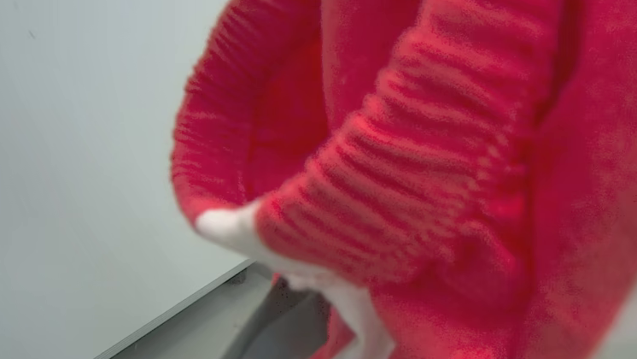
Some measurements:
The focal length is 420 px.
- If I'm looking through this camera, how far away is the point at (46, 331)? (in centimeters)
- 57.4 centimeters
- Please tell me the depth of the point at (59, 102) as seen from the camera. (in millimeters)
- 508 millimeters
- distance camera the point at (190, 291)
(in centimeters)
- 74.3 centimeters
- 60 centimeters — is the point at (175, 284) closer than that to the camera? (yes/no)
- no
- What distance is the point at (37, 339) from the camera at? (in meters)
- 0.569 meters
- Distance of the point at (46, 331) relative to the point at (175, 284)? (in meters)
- 0.181 meters
